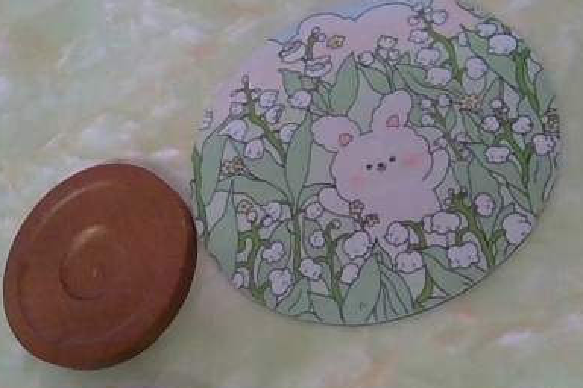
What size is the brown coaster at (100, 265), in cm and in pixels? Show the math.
True size ≈ 10.9 cm
Edge pixels: (51, 364), (149, 169)
Apparent size = sqrt((149 - 51)^2 + (364 - 169)^2) = 218 px
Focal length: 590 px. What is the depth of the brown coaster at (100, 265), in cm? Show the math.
Depth = focal length * true size / apparent size = 590 * 10.9 / 218 = 29.5 cm
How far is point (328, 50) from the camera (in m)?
0.314
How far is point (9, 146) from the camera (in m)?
0.365
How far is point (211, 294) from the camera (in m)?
0.286
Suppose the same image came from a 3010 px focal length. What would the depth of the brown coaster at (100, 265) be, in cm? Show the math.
Depth = focal length * true size / apparent size = 3010 * 10.9 / 218 = 150.5 cm
